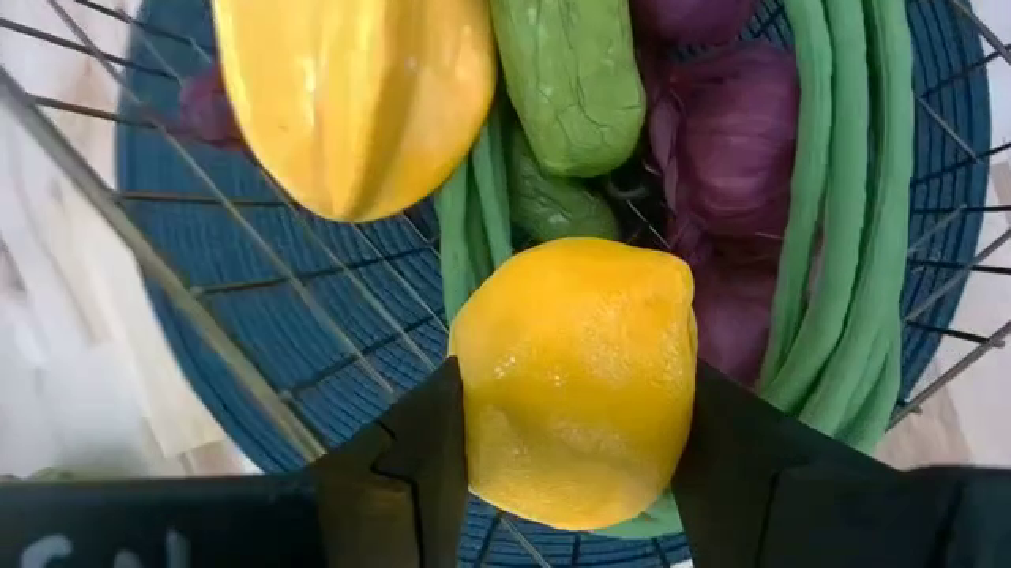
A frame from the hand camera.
estimated width of the yellow toy fruit at pixel x=574, y=341 (centimetres) ... 3.9
the yellow toy fruit at pixel x=574, y=341 camera range (centimetres) ... 8.3
